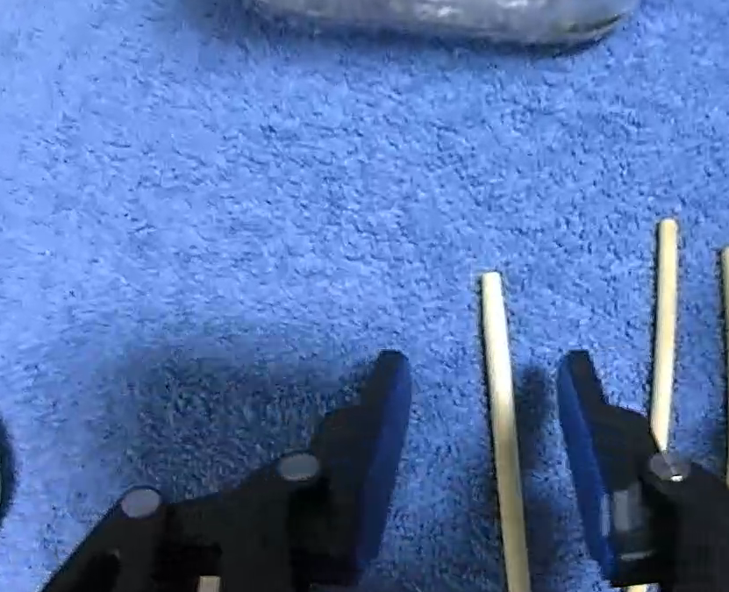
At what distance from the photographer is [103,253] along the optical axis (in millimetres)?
143

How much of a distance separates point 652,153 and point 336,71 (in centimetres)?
10.4

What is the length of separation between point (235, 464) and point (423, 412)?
0.051 m

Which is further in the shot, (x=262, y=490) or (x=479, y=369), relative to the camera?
(x=479, y=369)

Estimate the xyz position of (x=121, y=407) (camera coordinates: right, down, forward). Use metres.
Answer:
(-0.067, 0.031, 0.135)

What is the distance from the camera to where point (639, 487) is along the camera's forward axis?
0.072 m

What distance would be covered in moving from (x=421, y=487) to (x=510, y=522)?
0.081 ft

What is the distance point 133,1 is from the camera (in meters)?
0.159

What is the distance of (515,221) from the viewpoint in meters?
0.145

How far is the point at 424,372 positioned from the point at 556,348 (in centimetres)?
3.7

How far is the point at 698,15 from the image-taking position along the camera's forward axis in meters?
0.161

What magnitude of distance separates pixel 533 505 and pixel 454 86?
0.123m

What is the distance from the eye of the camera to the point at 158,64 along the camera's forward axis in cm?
15.4

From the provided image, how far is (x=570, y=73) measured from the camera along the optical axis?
15.4cm

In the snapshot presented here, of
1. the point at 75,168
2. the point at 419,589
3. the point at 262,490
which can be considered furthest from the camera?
the point at 75,168

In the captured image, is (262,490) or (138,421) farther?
(138,421)

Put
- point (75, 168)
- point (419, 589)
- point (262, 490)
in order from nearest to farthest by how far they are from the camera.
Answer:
point (262, 490)
point (419, 589)
point (75, 168)

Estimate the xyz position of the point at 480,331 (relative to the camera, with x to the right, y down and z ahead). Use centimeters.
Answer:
(3.0, 1.0, 13.9)

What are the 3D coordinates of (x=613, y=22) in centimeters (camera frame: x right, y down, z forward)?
(7.8, -8.8, 14.3)

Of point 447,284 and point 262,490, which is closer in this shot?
point 262,490

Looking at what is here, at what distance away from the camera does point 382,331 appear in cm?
13.9

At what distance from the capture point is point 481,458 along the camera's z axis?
133 mm

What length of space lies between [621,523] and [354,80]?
0.136 m
